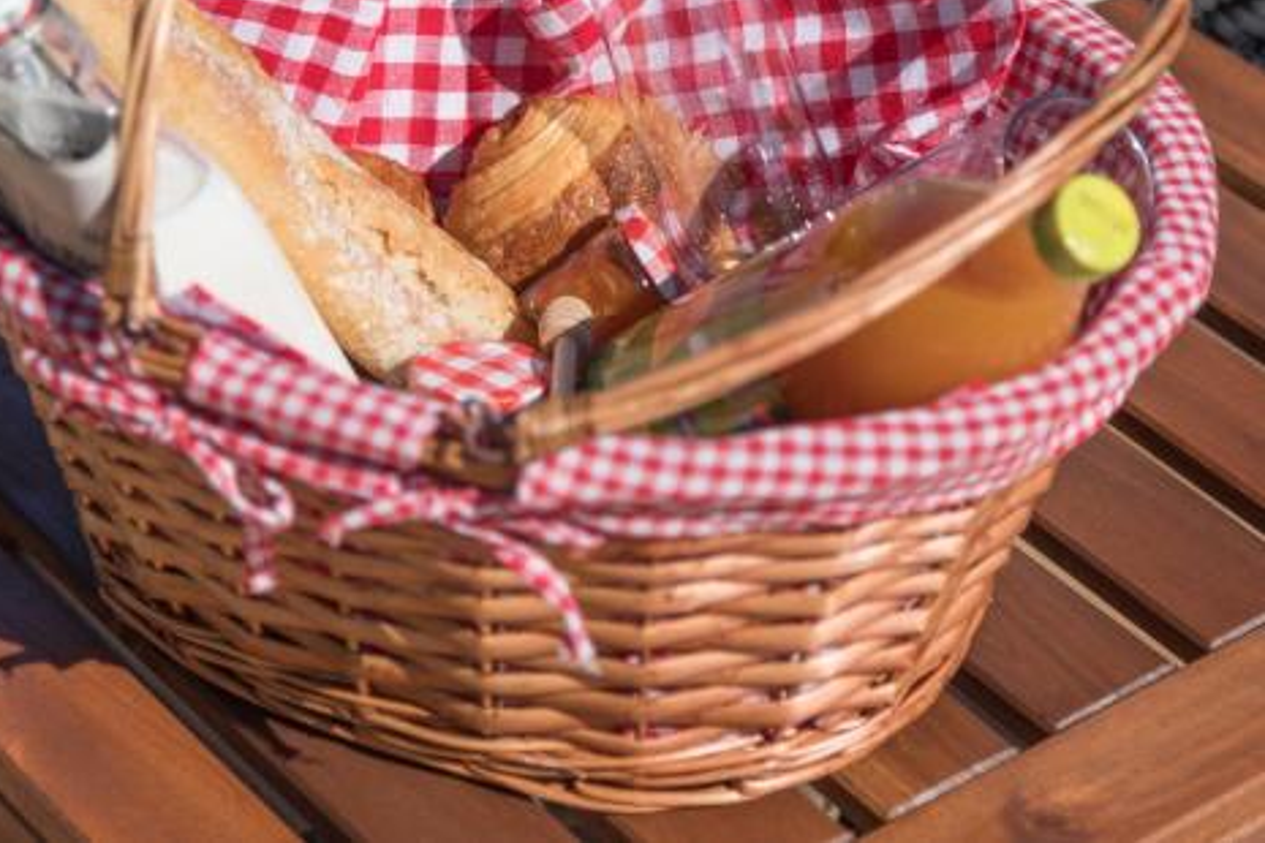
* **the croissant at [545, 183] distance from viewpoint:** 1.31 meters.
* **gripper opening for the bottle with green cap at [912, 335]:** 0.07 meters.
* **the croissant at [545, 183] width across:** 0.07 meters.
